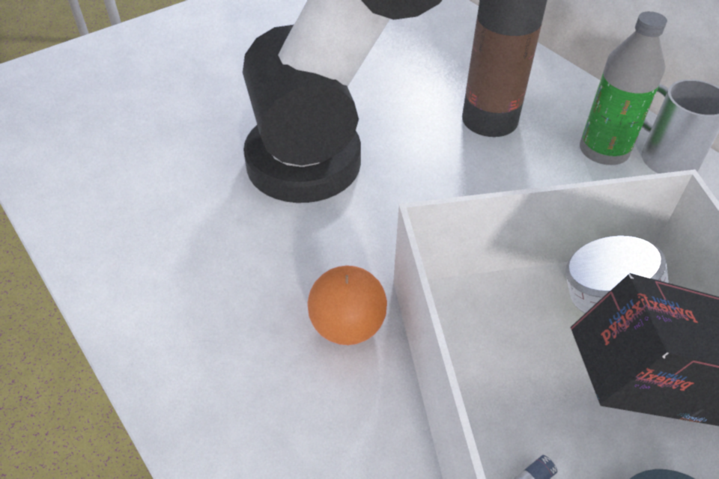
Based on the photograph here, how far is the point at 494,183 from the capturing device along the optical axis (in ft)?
2.702

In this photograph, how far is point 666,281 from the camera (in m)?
0.587

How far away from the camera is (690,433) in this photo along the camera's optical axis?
0.608 meters

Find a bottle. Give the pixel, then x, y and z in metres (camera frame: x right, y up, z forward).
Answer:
[625,93], at (0.304, 0.167, 0.767)

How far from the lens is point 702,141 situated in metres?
0.787

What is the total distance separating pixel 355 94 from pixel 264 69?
0.773ft

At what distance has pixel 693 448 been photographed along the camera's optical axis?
598mm

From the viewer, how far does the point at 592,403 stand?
626 millimetres

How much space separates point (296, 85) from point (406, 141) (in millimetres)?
228

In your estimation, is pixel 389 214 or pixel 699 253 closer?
pixel 699 253

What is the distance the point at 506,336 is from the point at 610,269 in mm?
130

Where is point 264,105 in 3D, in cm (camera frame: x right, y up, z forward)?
(-9.9, 14.1, 70.4)

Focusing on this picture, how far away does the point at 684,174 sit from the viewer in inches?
26.04

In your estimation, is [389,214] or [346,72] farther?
[389,214]

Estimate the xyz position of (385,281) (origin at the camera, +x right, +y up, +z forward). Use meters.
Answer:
(0.028, -0.045, 0.724)

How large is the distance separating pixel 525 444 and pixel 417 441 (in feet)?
0.315

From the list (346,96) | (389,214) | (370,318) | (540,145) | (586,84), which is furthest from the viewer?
(586,84)

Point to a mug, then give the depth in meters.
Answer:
[681,127], 0.780 meters

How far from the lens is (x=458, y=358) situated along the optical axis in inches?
25.88
